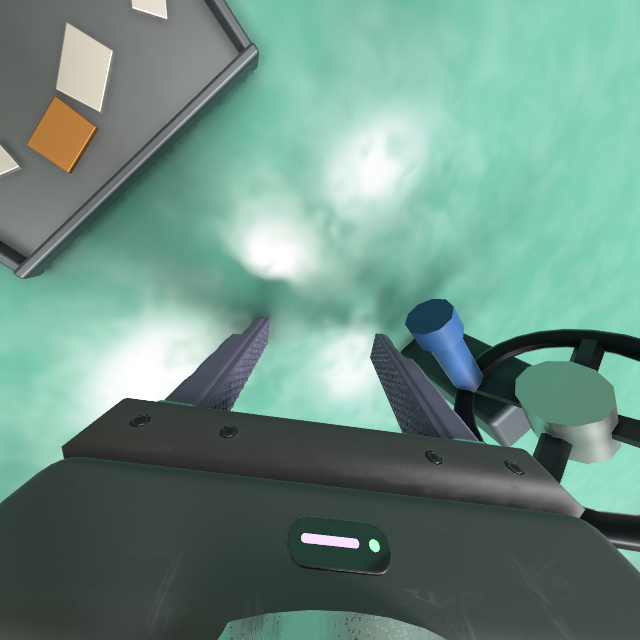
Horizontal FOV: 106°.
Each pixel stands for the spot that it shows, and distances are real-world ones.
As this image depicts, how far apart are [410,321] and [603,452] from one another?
0.11m

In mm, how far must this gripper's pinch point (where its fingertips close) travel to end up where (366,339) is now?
58

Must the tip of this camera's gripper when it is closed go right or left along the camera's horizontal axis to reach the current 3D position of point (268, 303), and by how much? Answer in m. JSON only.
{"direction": "left", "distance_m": 0.044}

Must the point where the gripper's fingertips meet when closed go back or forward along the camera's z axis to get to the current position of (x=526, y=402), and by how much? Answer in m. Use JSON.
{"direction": "back", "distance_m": 0.083}

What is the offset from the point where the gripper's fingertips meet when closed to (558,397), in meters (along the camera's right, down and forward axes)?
(0.116, 0.022, -0.090)

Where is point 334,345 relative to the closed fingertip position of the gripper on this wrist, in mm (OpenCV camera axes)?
(13, 9, 27)

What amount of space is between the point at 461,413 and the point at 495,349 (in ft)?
0.17

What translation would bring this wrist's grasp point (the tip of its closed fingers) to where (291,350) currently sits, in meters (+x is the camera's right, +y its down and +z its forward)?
(-0.027, 0.012, 0.014)

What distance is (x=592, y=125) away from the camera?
0.23 m

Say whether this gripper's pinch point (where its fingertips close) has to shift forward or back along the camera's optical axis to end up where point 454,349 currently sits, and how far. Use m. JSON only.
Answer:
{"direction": "back", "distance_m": 0.066}

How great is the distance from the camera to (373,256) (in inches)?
8.42

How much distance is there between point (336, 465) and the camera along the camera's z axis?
61 millimetres

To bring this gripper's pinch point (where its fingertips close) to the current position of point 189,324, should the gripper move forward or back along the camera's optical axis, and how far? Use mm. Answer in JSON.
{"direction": "back", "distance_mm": 20}

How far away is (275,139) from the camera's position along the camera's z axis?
16.3cm

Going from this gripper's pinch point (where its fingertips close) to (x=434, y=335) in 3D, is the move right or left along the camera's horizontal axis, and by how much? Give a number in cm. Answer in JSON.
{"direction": "right", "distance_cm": 6.1}

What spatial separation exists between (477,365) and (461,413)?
1.32 inches

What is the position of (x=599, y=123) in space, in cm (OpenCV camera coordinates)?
(27.6, -19.4, 23.7)

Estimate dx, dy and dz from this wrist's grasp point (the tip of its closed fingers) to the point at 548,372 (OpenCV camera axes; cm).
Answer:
(12.0, 1.2, -8.0)

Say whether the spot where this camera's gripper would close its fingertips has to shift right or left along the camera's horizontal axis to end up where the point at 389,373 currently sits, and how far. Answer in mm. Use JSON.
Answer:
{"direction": "right", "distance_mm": 45}

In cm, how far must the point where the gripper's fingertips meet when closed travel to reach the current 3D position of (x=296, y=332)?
2.5
